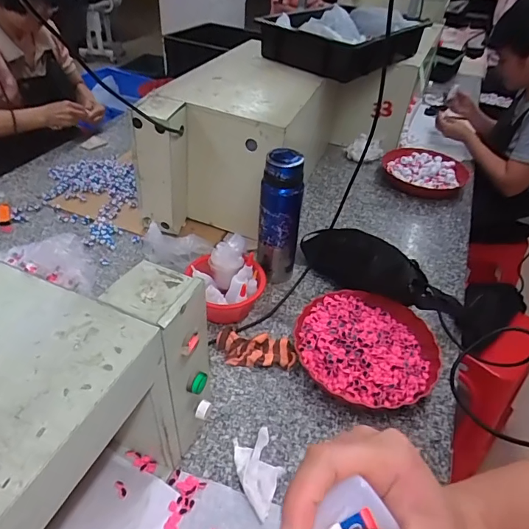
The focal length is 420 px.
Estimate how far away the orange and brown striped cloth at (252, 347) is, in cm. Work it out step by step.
Edge pixels: (215, 343), (296, 356)
Actual size: about 14.6 cm
Apparent size = sqrt((296 - 215)^2 + (356 - 343)^2) = 82 px
Distance from the camera = focal length * actual size / apparent size = 420 * 14.6 / 82 = 74.8 cm
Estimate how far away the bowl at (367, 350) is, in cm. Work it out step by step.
Edge pixels: (295, 349), (439, 349)
Actual size: about 25.6 cm
Apparent size = 439 - 295 = 144 px
Distance from the camera = focal length * actual size / apparent size = 420 * 25.6 / 144 = 74.7 cm
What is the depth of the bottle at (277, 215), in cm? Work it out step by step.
Edge pixels: (284, 147), (273, 283)
Actual size: about 26.9 cm
Apparent size = sqrt((284 - 273)^2 + (283 - 147)^2) = 136 px
Distance from the camera = focal length * actual size / apparent size = 420 * 26.9 / 136 = 83.1 cm
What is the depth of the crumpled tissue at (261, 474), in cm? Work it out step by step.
Edge pixels: (234, 438), (266, 518)
Actual size: about 12.2 cm
Apparent size = sqrt((266 - 234)^2 + (518 - 438)^2) = 86 px
Distance from the camera = focal length * actual size / apparent size = 420 * 12.2 / 86 = 59.6 cm
